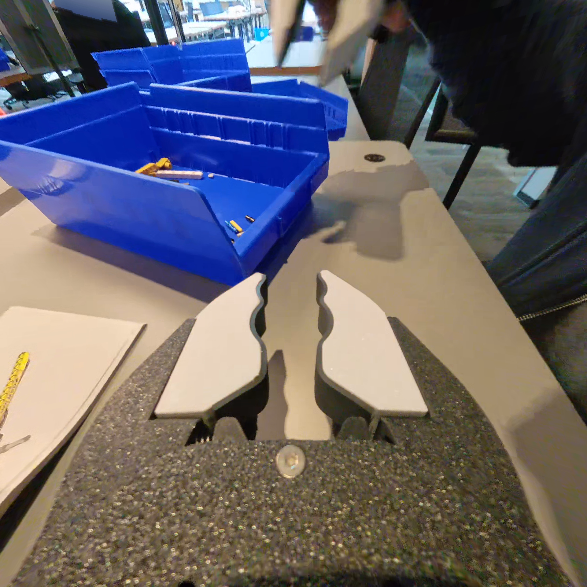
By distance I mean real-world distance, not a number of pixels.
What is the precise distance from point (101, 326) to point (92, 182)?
0.11 meters

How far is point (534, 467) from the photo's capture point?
14.0 cm

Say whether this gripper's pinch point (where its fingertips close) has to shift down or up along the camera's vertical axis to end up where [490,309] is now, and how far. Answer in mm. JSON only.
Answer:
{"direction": "down", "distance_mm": 23}

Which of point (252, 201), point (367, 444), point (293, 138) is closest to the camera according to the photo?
point (367, 444)

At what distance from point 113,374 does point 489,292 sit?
12.46 inches

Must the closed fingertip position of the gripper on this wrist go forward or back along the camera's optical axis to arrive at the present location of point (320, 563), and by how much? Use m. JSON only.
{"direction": "back", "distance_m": 0.106}

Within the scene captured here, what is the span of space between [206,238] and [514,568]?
7.57 inches

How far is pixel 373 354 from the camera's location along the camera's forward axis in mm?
78

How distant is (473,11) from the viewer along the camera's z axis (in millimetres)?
233

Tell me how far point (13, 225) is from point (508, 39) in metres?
0.58

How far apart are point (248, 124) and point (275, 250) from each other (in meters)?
0.17

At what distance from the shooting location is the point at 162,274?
0.802ft

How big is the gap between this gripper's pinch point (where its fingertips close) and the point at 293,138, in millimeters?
234

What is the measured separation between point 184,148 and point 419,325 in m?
0.40

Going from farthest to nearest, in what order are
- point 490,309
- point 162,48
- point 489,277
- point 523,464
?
point 162,48
point 489,277
point 490,309
point 523,464

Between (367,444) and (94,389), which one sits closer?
(367,444)

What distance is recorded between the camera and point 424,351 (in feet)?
0.26

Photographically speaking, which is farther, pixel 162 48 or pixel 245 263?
pixel 162 48

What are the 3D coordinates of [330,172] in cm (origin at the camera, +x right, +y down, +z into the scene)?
(5.8, -18.8, 38.3)

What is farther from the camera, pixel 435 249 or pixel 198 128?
pixel 198 128

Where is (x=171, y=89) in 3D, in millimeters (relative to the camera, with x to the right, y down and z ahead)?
(-156, -262, 317)

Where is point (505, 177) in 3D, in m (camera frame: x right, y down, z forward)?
(1.810, -0.994, 2.105)

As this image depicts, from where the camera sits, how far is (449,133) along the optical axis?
0.58 meters

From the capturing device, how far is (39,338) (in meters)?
0.20

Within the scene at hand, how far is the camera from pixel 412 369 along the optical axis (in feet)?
0.24

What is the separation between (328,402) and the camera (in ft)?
0.24

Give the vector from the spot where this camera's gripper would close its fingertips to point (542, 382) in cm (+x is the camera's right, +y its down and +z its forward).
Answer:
(17.3, 7.1, 2.7)
